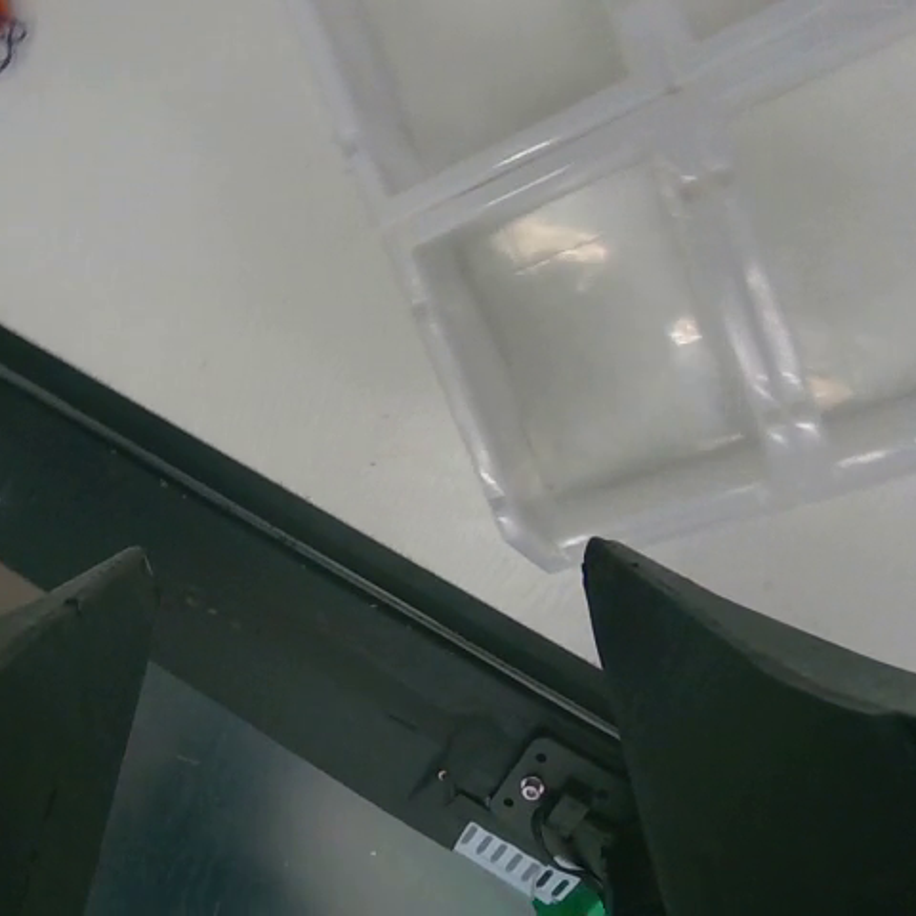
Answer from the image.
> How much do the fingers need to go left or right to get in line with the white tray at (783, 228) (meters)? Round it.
0.18 meters to the right.
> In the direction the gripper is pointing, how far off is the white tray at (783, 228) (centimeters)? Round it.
Approximately 21 centimeters.
